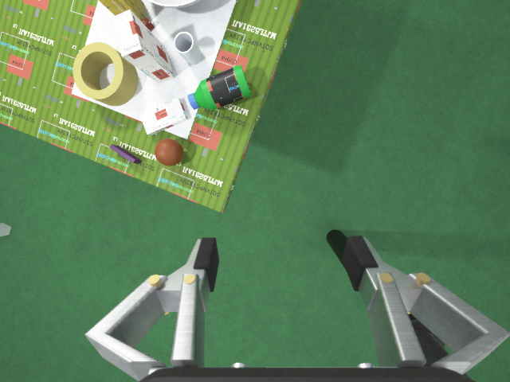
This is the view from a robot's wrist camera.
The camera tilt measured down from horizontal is 82°.
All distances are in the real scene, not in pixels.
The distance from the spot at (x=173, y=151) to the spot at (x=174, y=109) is 0.098 meters.
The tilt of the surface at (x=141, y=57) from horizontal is 90°.
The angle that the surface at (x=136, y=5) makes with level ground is 90°.
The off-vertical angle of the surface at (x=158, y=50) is 0°.
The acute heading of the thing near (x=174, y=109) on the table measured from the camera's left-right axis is 20°.
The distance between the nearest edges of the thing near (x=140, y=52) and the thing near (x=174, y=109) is 0.048 meters.
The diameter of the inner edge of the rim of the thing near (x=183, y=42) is 0.034 meters.
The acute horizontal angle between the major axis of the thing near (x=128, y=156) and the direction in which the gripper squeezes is 33°.
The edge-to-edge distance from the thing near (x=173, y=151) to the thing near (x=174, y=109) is 0.030 meters.
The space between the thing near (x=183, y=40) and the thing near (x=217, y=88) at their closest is 0.053 meters.
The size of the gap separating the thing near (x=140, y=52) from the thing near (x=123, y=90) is 0.040 meters.
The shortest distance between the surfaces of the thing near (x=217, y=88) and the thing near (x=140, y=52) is 0.065 meters.
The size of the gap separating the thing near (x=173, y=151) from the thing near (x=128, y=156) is 0.054 meters.
